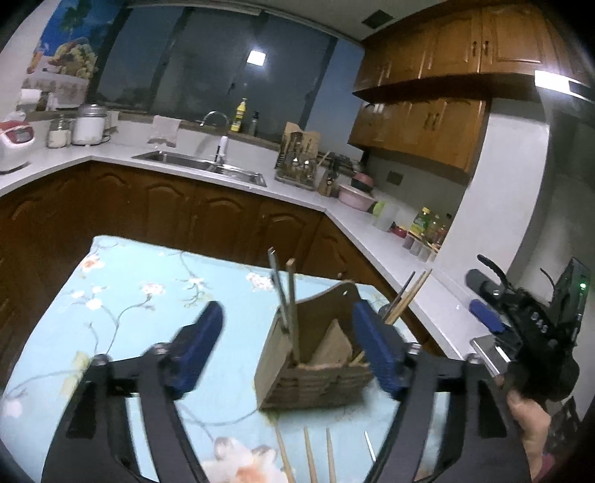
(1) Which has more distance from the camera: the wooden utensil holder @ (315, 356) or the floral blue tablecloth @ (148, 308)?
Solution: Looks like the floral blue tablecloth.
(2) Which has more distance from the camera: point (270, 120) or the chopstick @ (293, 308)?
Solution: Looks like point (270, 120).
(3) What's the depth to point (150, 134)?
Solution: Close to 134.8cm.
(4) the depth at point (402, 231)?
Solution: 127.9cm or so.
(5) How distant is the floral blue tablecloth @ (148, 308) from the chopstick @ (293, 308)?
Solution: It comes to 27.6cm.
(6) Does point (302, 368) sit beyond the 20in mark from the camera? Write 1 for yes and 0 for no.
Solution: 0
